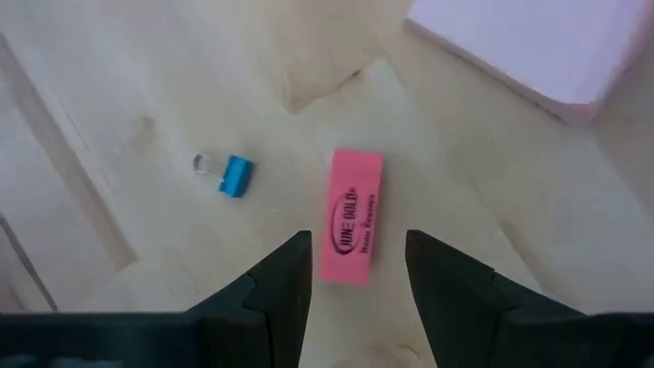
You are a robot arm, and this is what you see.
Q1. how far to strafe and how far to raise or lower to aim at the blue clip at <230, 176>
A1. left 5.1 cm; up 1.3 cm

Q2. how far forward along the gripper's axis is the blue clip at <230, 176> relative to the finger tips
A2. 3.2 cm

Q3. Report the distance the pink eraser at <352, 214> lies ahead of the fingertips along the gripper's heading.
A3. 2.5 cm

